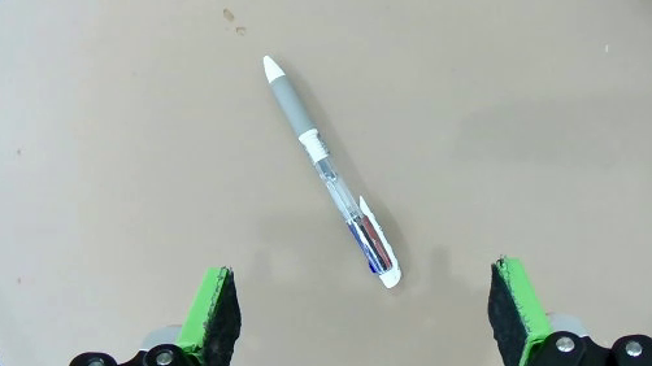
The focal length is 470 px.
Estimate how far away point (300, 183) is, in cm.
25.0
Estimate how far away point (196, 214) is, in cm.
25.7
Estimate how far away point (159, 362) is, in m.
0.092
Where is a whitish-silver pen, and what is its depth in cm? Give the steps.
Pixel: (329, 177)
Edge pixels: (268, 56), (395, 284)
Apparent size = √((395 - 268)² + (284 - 56)²) = 261 px
Real size ≈ 13.9 cm
Distance from the camera = focal length × real size / apparent size = 470 × 13.9 / 261 = 25.0 cm
